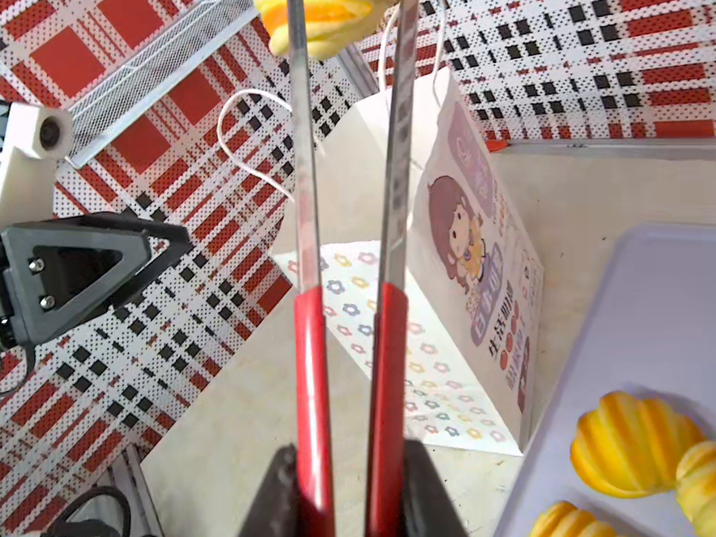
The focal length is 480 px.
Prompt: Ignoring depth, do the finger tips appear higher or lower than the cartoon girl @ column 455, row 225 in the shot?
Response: lower

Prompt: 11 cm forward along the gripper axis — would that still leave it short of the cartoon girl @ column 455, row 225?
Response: yes

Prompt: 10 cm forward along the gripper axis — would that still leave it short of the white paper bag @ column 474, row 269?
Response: yes

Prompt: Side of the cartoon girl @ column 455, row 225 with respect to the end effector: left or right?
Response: right

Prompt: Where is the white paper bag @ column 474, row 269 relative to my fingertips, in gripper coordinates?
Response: 0.102 m to the right, 0.118 m down and 0.250 m forward

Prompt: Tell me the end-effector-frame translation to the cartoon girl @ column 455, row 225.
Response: 0.083 m to the right, 0.082 m down and 0.251 m forward

